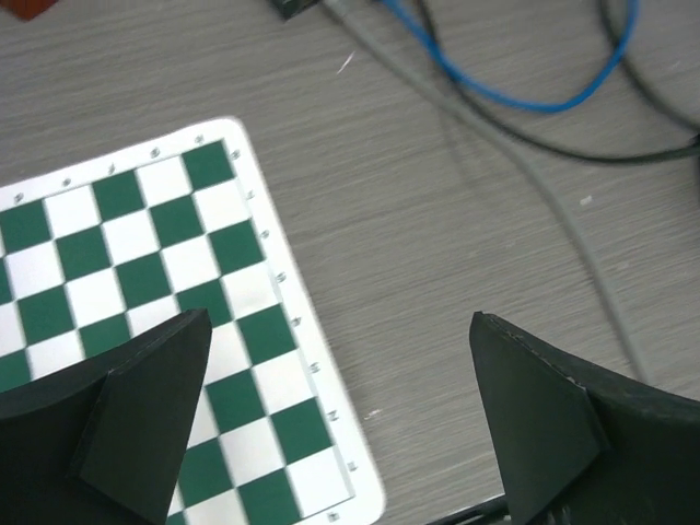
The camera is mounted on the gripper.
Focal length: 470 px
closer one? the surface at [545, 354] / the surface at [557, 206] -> The surface at [545, 354].
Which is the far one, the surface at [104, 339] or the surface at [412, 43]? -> The surface at [412, 43].
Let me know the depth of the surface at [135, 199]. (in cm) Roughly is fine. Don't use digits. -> Thirty-eight centimetres.
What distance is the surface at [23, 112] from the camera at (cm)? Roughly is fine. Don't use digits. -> Thirty-nine centimetres.
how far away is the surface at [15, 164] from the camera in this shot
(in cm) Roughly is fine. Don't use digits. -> Thirty-eight centimetres.
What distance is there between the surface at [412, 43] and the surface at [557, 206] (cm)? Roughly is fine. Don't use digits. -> Twenty centimetres.
